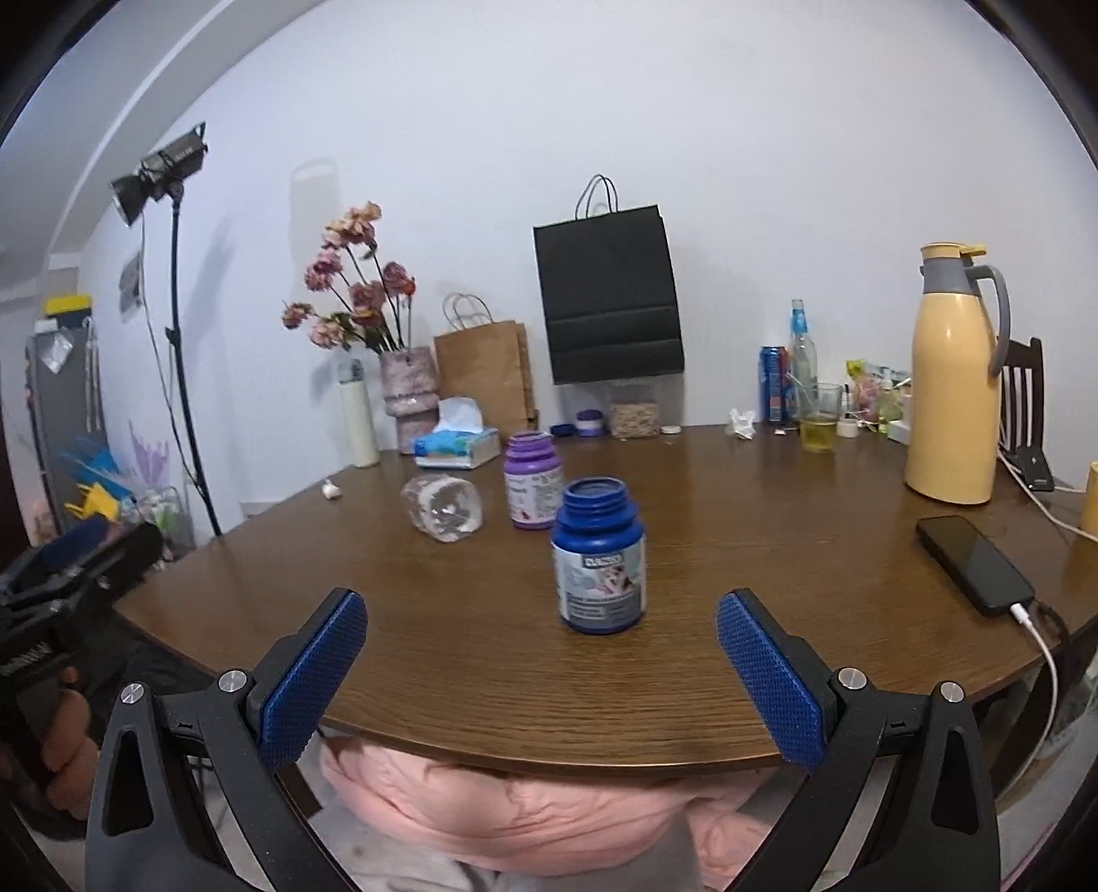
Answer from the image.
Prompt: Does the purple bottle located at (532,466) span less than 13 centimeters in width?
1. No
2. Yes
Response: 2.

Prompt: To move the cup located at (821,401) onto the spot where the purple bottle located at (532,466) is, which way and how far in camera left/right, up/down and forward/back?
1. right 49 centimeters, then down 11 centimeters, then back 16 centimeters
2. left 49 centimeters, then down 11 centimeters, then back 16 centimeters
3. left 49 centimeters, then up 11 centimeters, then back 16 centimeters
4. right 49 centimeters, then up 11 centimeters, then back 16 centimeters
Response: 2.

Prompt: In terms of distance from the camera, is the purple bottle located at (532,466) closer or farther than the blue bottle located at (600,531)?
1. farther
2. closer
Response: 1.

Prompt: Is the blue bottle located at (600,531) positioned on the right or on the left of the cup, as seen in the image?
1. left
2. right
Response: 1.

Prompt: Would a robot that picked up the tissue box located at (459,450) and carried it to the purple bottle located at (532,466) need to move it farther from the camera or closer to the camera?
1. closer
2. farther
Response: 1.

